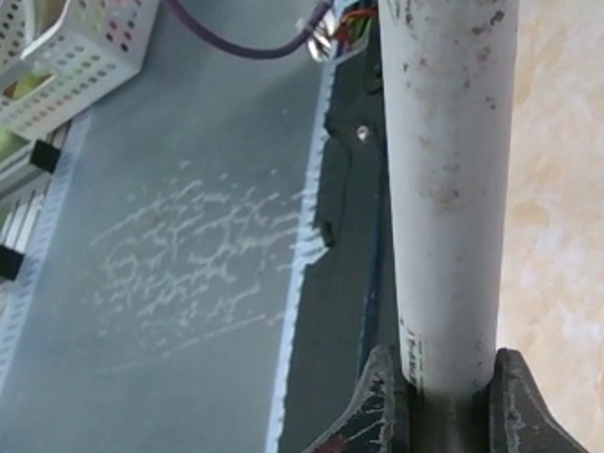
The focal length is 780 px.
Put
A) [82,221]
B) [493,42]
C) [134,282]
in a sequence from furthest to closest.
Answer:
[82,221] > [134,282] > [493,42]

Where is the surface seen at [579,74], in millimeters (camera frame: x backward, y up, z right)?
(-377, 77, 139)

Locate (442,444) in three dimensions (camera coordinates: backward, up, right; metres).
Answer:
(-0.096, -0.028, 0.018)

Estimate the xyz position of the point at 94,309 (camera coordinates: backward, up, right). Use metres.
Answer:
(-0.646, -0.065, -0.154)

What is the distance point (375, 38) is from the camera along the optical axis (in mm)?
517

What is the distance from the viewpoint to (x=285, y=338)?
0.449 metres

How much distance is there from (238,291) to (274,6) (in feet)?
0.881

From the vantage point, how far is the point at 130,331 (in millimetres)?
586

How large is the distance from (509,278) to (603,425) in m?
0.089

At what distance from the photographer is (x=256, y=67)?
24.73 inches

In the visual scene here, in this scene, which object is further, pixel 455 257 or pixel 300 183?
pixel 300 183

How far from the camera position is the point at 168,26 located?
2.647ft

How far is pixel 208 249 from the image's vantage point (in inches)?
21.90

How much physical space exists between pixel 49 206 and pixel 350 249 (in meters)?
0.457

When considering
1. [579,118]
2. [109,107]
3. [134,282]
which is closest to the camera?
[579,118]

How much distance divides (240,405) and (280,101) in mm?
227

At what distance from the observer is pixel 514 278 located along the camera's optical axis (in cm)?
35.1

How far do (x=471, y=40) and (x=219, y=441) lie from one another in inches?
15.99

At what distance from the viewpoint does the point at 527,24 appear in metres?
0.424

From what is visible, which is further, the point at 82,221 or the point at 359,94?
the point at 82,221

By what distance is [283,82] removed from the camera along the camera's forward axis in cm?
58.8

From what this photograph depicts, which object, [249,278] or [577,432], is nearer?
[577,432]
